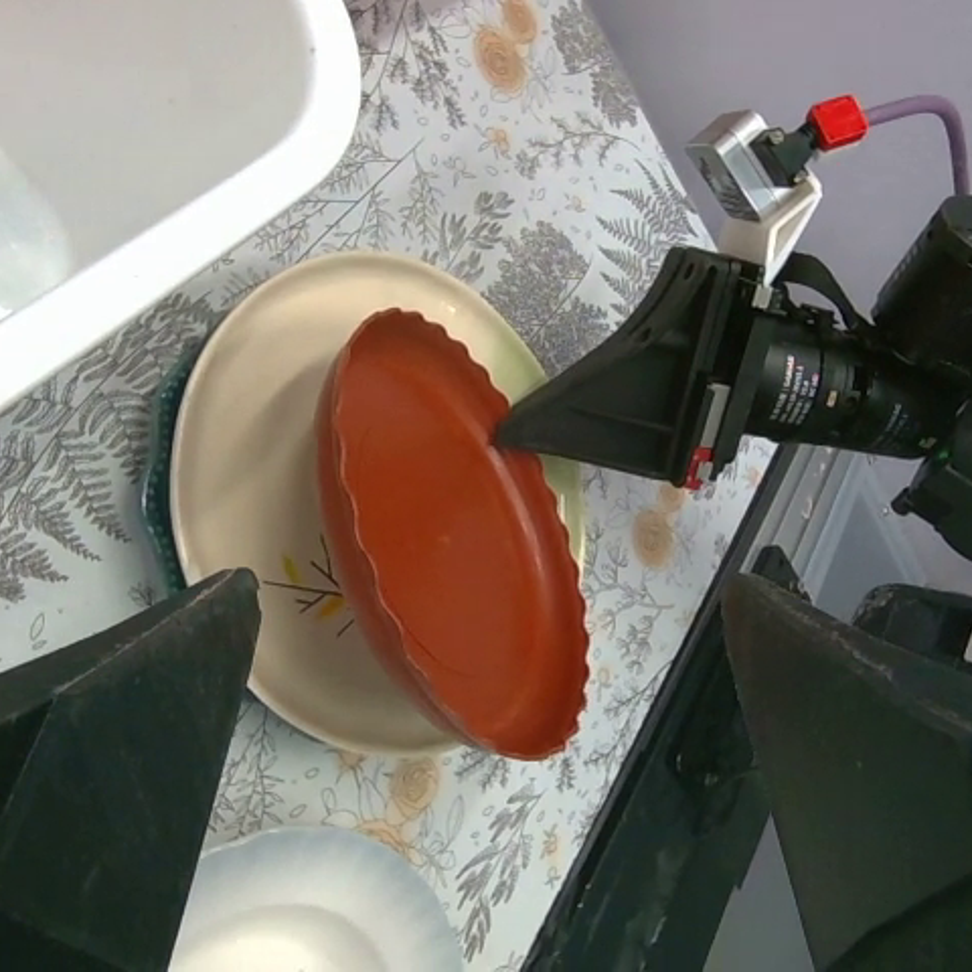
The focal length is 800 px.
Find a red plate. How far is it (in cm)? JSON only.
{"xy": [446, 535], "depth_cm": 33.1}
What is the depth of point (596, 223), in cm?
50.7
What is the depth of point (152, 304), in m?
0.14
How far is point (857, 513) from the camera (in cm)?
70.1
